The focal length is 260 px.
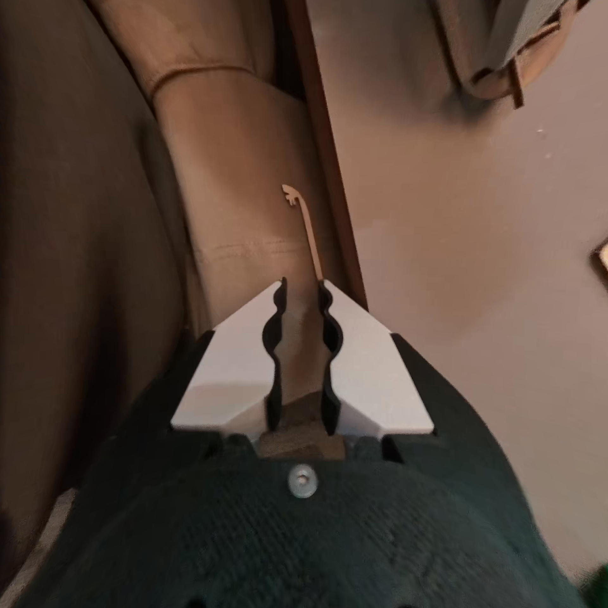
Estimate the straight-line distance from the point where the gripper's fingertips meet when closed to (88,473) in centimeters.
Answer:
12.0

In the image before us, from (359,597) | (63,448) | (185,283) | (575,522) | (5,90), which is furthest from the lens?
(575,522)

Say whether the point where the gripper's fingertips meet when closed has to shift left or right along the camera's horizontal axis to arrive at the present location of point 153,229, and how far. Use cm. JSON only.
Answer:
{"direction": "left", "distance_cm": 6.0}

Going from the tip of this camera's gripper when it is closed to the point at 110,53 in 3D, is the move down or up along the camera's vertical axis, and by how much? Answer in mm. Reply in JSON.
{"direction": "up", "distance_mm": 75}

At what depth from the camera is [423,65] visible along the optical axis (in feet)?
0.310

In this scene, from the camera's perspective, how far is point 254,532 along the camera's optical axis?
1.70 inches

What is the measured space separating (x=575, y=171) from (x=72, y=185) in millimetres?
189

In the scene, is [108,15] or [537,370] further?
[537,370]

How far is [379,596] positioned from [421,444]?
1.17 inches

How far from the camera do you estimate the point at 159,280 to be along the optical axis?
0.349ft

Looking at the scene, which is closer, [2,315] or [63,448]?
[2,315]

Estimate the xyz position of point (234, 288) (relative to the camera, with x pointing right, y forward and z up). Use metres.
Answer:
(-0.036, 0.132, 0.008)

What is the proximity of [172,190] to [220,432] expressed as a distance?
0.347 ft

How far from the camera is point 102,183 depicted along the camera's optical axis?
0.081 metres

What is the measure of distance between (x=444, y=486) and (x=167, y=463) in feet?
0.193

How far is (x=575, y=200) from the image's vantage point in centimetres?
11.4

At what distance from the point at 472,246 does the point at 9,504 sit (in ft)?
0.625

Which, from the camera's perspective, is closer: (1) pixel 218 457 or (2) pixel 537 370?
(1) pixel 218 457

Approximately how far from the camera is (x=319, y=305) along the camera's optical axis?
0.423ft

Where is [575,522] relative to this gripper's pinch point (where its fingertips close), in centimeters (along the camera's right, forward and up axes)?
(19.5, 3.1, -17.1)

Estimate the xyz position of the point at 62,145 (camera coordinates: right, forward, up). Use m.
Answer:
(-0.067, 0.071, 0.044)

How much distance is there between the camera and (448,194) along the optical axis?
0.360 feet

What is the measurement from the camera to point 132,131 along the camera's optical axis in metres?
0.094

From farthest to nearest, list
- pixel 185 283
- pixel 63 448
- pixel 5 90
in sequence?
pixel 185 283
pixel 63 448
pixel 5 90

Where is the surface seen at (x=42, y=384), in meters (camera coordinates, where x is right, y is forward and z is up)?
(-0.076, 0.074, -0.023)

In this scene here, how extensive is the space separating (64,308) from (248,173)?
0.293 feet

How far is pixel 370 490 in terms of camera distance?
49 millimetres
